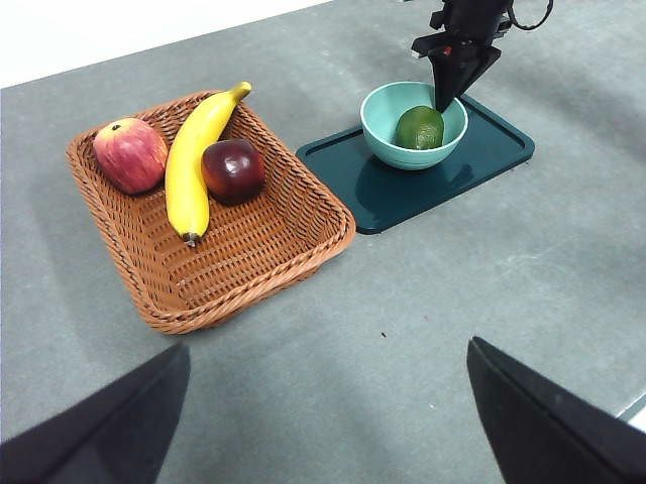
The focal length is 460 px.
Looking at this photo, is the bowl @ <384, 112> or the dark purple-brown fruit @ <233, 169> farther from where the picture was taken? Answer: The bowl
How wide does the red apple @ <129, 153> measure? A rough figure will do. Answer: 70 millimeters
Distance of the banana @ <193, 151> from the lens? A rough figure will do. Answer: 489 millimeters
how far apart the tray @ <404, 193> and the red apple @ <129, 153>
A rough figure will do. Answer: 293 millimeters
